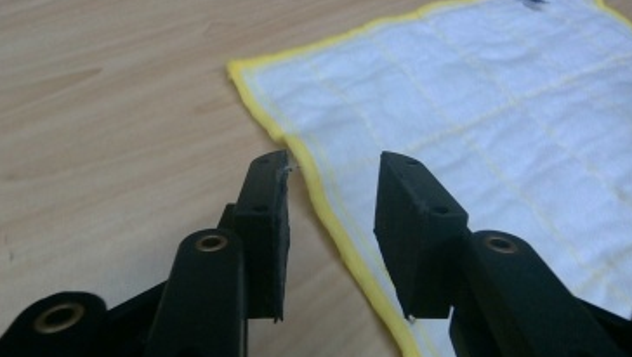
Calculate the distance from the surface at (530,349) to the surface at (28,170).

Around 20 centimeters.

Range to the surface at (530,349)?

About 5 centimeters.

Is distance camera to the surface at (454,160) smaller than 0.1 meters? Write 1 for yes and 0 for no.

0

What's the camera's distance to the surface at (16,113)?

Somewhere near 18 centimeters.

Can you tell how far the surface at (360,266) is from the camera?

Around 16 centimeters.

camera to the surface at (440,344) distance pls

I'd estimate 15 centimeters.

